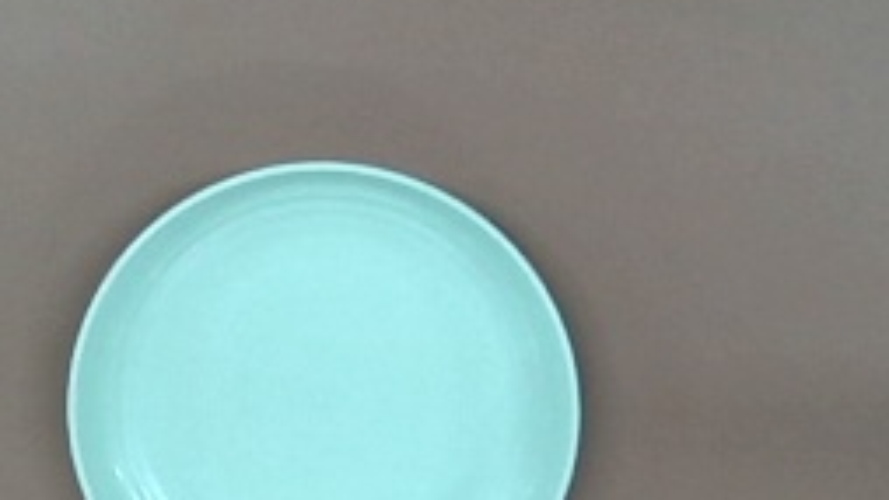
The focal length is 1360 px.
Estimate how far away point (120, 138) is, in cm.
53.1
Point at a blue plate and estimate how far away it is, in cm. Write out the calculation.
Pixel: (327, 375)
Endpoints: (68, 412), (579, 412)
Size in the image = 579 − 68 = 511 px
Actual size ≈ 19.8 cm
Distance = focal length × actual size ÷ size in the image = 1360 × 19.8 ÷ 511 = 52.7 cm
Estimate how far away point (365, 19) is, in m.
0.521
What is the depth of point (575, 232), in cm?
53.6
